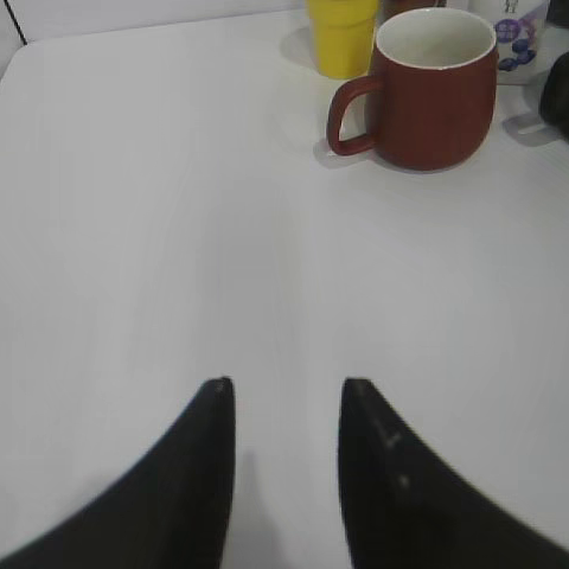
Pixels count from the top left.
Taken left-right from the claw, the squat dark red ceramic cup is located 9.3 cm to the right.
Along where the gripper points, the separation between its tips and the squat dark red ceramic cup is 28.1 cm.
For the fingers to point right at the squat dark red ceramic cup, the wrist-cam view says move up.
